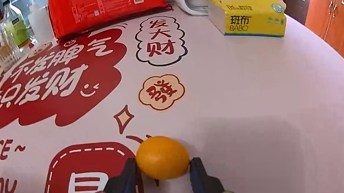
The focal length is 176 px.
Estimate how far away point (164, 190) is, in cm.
12.1
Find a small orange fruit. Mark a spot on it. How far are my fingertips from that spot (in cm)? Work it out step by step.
Where the fingertips would meet: at (164, 165), depth ≈ 12.9 cm
Small orange fruit: at (162, 157), depth ≈ 11.1 cm
Ahead = object depth - fingertip depth = 11.1 - 12.9 = -1.8 cm
Right of the fingertips ≈ -0.1 cm
Down from the fingertips ≈ -1.0 cm
Distance = sqrt(ahead^2 + right^2 + down^2) = sqrt((-1.8)^2 + (-0.1)^2 + (-1.0)^2) = 2.1 cm
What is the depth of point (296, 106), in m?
0.15
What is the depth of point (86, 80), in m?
0.22
